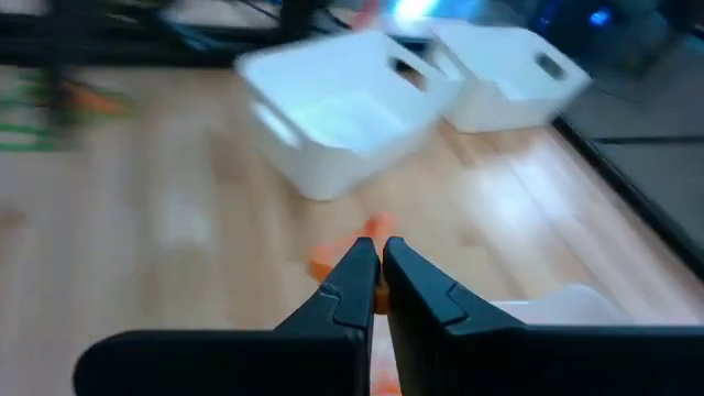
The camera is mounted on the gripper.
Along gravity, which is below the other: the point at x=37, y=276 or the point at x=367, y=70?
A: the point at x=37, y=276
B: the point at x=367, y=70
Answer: A
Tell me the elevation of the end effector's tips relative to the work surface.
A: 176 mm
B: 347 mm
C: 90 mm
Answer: A
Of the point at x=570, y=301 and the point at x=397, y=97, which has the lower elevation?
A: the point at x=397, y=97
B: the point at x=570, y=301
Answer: A
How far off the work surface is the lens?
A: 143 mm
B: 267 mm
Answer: B
